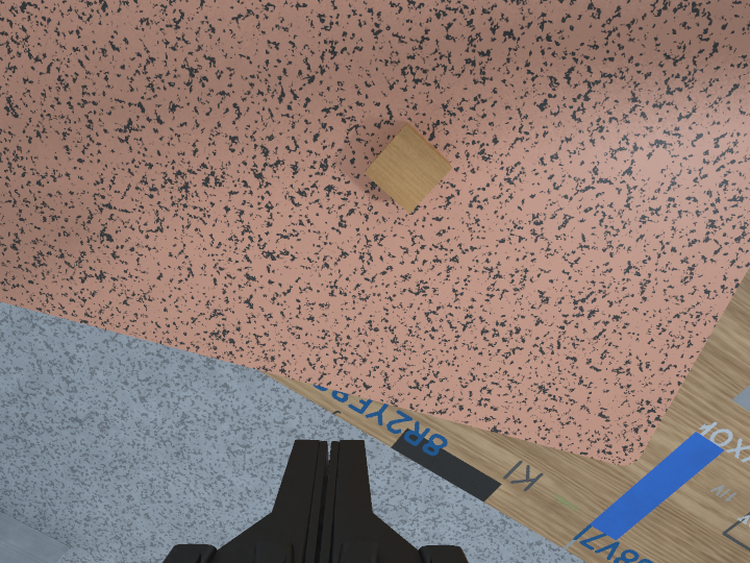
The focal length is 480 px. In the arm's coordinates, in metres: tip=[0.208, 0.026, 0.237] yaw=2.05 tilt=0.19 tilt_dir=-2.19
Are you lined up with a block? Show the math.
Block: pixel (408, 168)
Spot straight below the gripper: (389, 223)
Gap right in the image ≈ 0.013 m
Gap up in the image ≈ 0.044 m
Image right, in the arm's axes = (cos(yaw), sin(yaw)) = (cos(2.05), sin(2.05)) = (-0.461, 0.887)
Image up, in the arm's axes = (-sin(yaw), cos(yaw)) = (-0.887, -0.461)
Move = gap right × image right + gap up × image up = 0.013 × (-0.461, 0.887) + 0.044 × (-0.887, -0.461) = (-0.045, -0.009) m
New position = tip + move = (0.208, 0.026) + (-0.045, -0.009) = (0.163, 0.017) m
Length of the move = √((-0.045)² + (-0.009)²) = 0.046 m
Lined up (within 0.02 m)? 0.046 ≥ 0.02, so no
